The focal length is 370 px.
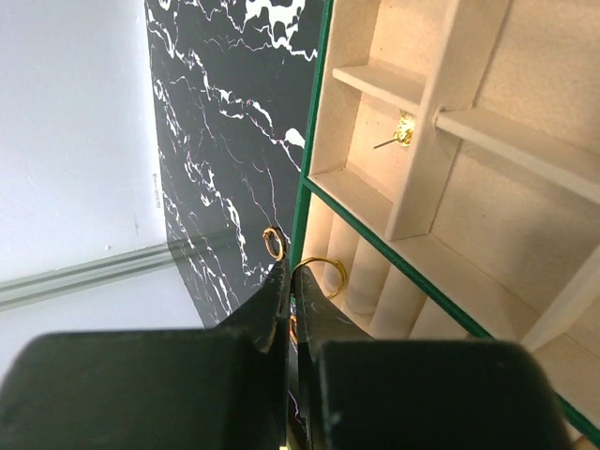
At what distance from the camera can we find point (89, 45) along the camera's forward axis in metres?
0.424

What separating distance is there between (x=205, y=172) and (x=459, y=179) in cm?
27.0

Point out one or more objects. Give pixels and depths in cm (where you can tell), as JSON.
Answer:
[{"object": "gold stud earring", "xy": [403, 129], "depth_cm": 12.0}, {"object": "gold ring", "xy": [273, 242]}, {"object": "tan compartmented tray", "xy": [422, 159], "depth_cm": 10.2}, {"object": "black marbled table", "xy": [217, 112], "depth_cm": 28.2}]

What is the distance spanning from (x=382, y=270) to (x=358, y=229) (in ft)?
0.056

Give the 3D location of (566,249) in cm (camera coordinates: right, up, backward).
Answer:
(6.4, -0.5, -8.8)

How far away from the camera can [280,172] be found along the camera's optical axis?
0.214 meters

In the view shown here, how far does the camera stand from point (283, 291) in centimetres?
11.3

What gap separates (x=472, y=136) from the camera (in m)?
0.087

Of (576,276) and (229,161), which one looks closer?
(576,276)

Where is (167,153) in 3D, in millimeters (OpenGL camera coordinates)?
(-170, 95, -462)

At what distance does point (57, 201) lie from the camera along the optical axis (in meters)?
0.509

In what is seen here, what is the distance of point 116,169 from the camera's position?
20.72 inches

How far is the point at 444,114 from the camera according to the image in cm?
9.3

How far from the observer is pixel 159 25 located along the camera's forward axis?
0.367 metres

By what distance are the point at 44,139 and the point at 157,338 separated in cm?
53.9

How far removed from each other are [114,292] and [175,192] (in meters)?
0.218

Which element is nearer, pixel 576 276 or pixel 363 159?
pixel 576 276

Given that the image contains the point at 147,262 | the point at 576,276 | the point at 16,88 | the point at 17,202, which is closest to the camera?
the point at 576,276
